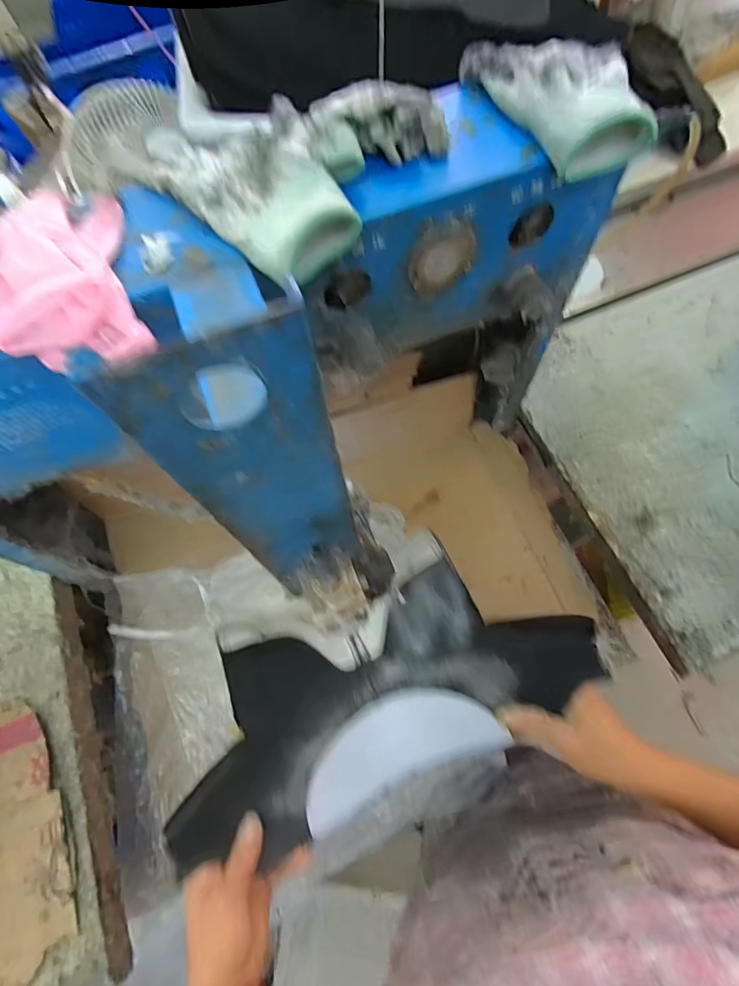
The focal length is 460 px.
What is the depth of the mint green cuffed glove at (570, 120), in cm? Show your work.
Opposite edges: (464, 52), (657, 141)
Physical size ≈ 16.4 cm
Size in pixels = √((657 − 464)² + (141 − 52)²) = 213 px
Distance = focal length × physical size ÷ size in pixels = 460 × 16.4 ÷ 213 = 35.4 cm
